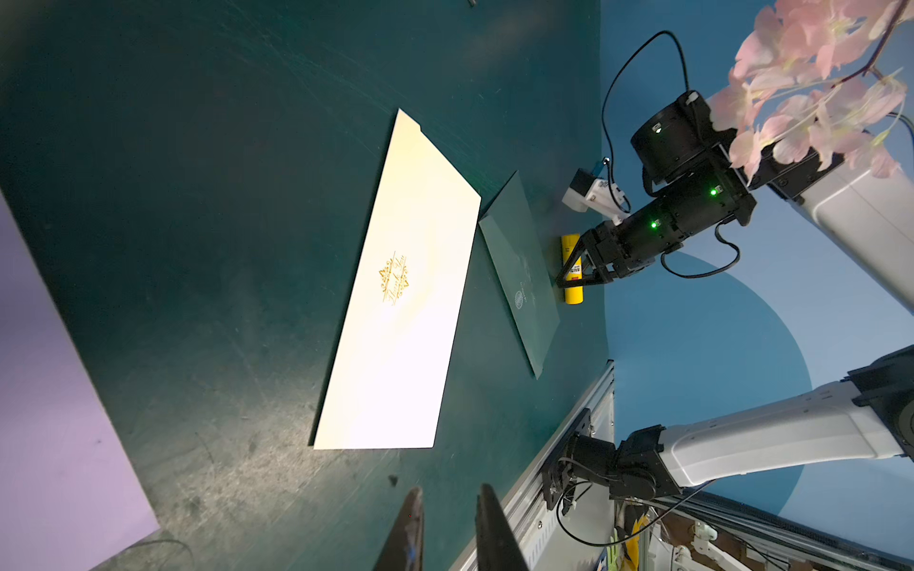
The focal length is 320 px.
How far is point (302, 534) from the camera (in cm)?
18.5
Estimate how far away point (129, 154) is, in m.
0.125
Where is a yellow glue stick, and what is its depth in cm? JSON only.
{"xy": [569, 241], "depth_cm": 46.6}
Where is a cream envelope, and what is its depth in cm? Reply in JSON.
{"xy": [382, 403], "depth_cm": 22.4}
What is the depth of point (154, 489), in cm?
13.4
